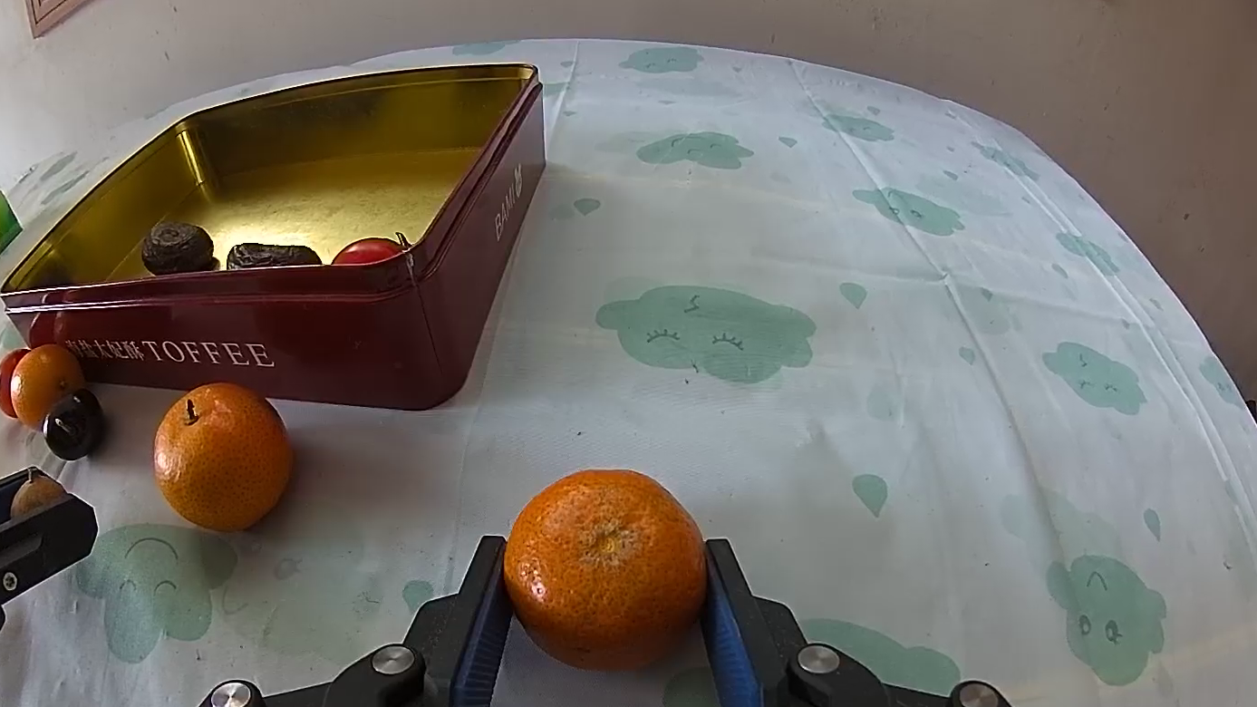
A grasp on the orange at (604, 551) requires a jaw opening of about 4 centimetres.
The distance between the lens and the orange at (604, 551) is 10 centimetres.
The orange at (604, 551) lies at a distance from the tomato at (367, 248) of about 13 centimetres.
